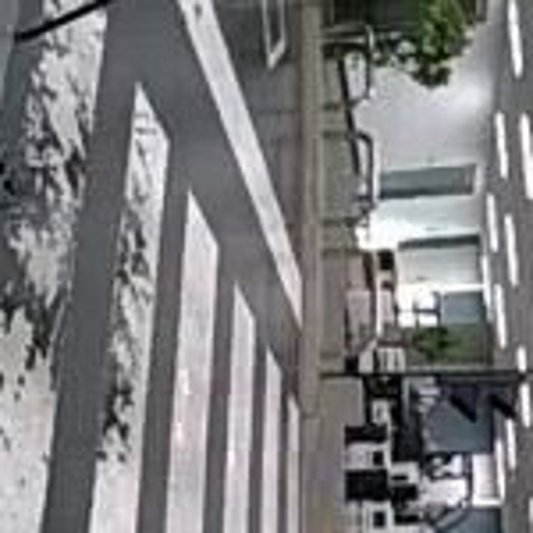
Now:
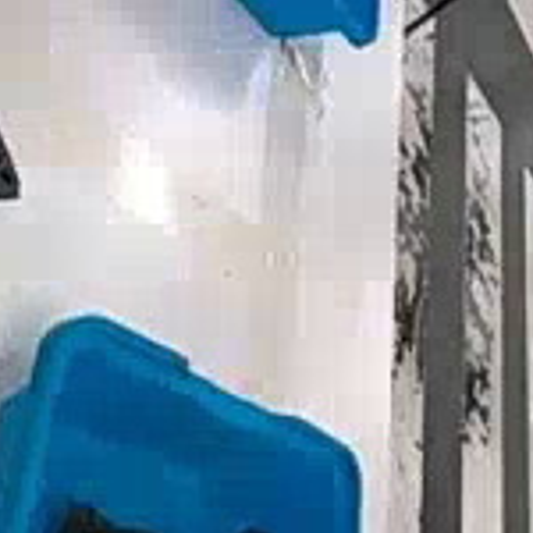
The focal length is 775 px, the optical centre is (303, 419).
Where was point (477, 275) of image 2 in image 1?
[129, 288]
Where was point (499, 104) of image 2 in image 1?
[168, 122]
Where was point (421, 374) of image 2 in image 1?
[54, 383]
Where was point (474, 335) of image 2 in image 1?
[120, 350]
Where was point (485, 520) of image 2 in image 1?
out of view
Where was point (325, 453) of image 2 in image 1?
out of view
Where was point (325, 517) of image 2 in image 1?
out of view
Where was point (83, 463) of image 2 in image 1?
out of view
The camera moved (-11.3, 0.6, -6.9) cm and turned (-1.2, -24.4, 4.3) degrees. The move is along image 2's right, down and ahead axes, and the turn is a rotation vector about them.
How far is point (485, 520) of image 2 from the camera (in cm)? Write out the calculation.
Same point in image 1: out of view, so can't triangulate
Depth by eye ≈ 292.4 cm
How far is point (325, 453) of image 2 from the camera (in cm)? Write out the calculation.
Same point in image 1: out of view, so can't triangulate
Depth by eye ≈ 45.9 cm
